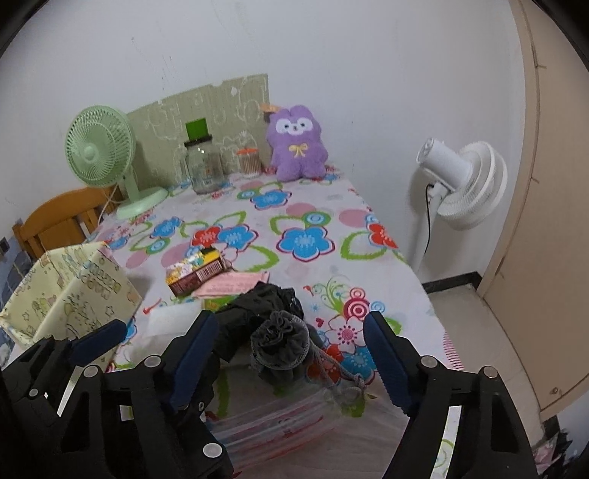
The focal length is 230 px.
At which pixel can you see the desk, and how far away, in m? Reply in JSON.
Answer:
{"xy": [311, 205], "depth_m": 0.422}

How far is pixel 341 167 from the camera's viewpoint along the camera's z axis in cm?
68.3

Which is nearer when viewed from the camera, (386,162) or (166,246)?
(166,246)

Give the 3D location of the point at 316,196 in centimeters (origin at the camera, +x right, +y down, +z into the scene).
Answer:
(4.3, -8.6, 45.4)

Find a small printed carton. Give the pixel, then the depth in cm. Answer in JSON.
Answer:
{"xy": [196, 276], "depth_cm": 25.1}

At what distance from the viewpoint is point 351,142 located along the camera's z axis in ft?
2.099

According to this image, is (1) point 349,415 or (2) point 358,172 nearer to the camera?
(1) point 349,415

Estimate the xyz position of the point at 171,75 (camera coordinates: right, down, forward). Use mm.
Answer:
(-343, -475, 472)

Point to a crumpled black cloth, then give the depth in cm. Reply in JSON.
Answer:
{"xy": [262, 300], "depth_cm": 17.9}

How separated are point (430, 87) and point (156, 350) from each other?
88.9cm

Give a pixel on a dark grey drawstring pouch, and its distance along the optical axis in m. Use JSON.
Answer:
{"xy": [281, 344], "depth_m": 0.140}

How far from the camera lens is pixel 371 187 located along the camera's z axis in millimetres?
723

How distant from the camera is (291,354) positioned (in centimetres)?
14.0

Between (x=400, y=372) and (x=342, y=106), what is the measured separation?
67.4 centimetres

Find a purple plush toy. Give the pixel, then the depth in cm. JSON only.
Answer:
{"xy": [298, 143], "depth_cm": 51.3}

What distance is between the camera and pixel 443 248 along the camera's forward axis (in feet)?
2.973

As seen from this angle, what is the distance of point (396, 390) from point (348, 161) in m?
0.686

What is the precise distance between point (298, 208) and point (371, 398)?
327 mm

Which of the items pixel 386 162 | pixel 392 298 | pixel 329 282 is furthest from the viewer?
pixel 386 162

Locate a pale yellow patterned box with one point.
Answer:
[72,293]

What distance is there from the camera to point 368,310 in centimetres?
21.8

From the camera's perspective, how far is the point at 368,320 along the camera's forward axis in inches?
4.17

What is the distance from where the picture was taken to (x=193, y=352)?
0.079m
